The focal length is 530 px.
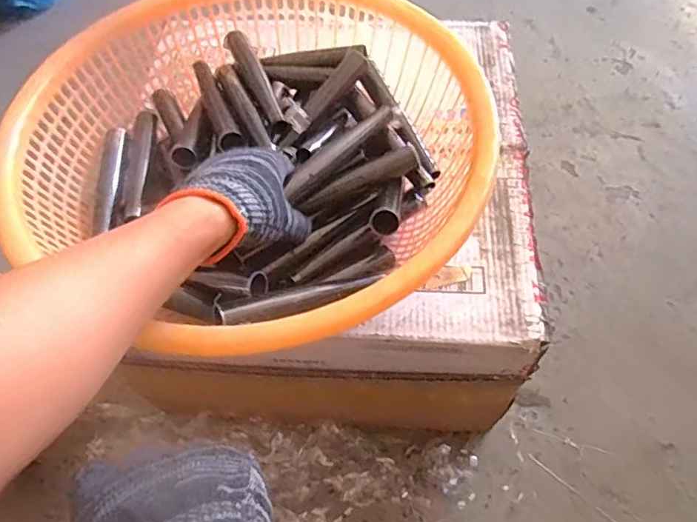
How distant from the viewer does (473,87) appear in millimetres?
448

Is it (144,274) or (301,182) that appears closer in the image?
(144,274)

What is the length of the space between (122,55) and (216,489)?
46.2cm

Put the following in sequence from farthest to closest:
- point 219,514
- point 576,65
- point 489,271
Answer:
point 576,65 → point 489,271 → point 219,514

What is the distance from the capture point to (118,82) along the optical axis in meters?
0.537

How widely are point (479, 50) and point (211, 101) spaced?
33.3cm

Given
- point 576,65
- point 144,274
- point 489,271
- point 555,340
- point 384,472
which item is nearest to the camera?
point 144,274

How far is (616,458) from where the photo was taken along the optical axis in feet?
2.260

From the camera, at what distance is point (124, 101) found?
0.547 m

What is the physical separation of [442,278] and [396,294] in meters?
0.160

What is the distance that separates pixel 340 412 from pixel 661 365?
1.490 feet

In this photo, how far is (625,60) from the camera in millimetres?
1033

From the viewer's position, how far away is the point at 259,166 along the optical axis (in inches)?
15.18

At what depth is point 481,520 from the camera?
655 millimetres

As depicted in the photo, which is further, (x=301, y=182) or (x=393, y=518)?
(x=393, y=518)

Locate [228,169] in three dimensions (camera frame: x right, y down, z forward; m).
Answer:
(-0.084, -0.064, 0.372)

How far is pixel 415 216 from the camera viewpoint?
51.2 centimetres

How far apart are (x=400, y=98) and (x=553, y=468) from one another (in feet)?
1.652

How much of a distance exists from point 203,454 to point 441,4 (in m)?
1.117

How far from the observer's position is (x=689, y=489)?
2.192ft

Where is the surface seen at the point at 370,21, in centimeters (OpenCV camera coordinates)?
(2.2, -24.3, 54.0)

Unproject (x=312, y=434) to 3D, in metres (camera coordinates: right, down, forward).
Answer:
(-0.045, 0.220, 0.670)
